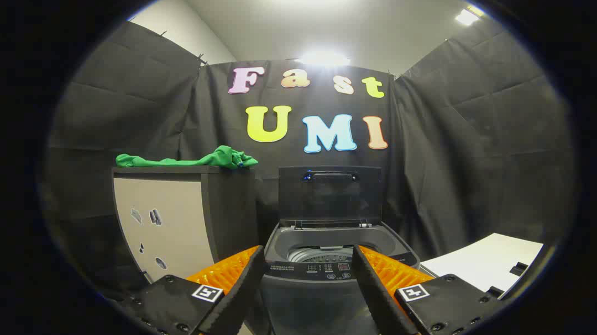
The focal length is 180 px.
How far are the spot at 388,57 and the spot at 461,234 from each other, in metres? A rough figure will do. In the real scene, the spot at 388,57 and the spot at 461,234 are separated by 2.51 metres, point to point.
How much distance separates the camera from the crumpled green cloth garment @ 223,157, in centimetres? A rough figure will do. The crumpled green cloth garment @ 223,157 is at a depth of 34 centimetres.
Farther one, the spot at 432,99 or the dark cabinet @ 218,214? Measured from the camera, the farther of the spot at 432,99 and the dark cabinet @ 218,214 is the spot at 432,99.
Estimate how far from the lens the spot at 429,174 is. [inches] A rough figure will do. The z-distance from the camera to the spot at 429,174 is 38 inches.
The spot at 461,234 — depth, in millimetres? Looking through the camera, the spot at 461,234 is about 657 millimetres away.
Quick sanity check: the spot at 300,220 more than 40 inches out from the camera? No
